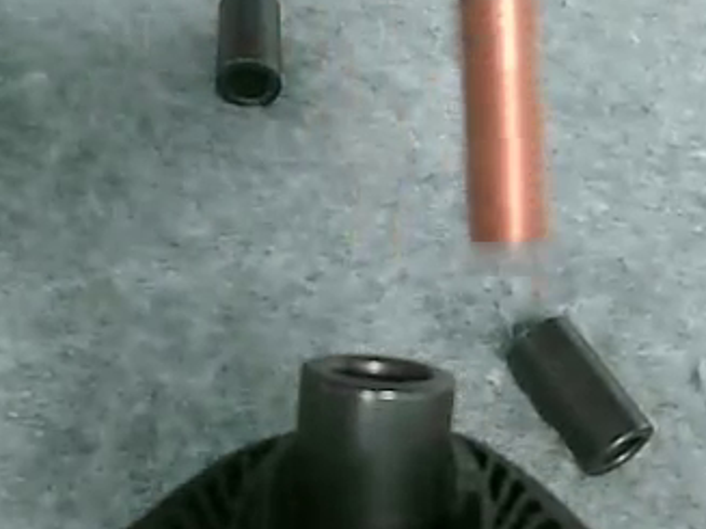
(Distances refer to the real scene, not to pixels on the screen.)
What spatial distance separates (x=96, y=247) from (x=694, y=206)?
0.160 meters

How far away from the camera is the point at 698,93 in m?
0.301

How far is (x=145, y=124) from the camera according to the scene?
262mm

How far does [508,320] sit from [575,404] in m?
0.033

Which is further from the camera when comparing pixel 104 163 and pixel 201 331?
pixel 104 163

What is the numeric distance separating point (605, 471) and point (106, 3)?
194mm

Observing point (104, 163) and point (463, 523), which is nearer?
point (463, 523)

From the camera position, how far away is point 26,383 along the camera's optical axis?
209mm

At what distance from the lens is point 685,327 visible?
9.36 inches

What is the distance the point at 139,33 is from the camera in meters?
0.284

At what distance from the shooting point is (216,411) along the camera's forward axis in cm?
21.0

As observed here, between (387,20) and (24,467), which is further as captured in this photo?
(387,20)

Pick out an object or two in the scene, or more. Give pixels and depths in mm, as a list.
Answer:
- black sleeve (370, 404): 113 mm
- nearby loose sleeve (579, 394): 208 mm

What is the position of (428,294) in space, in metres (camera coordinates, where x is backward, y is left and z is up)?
(-0.236, -0.018, -0.007)

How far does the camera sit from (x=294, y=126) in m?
0.268

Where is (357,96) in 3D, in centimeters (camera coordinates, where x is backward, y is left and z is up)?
(-27.9, -0.1, 4.8)

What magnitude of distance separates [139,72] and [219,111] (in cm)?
2.6

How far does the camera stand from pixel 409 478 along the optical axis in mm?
115
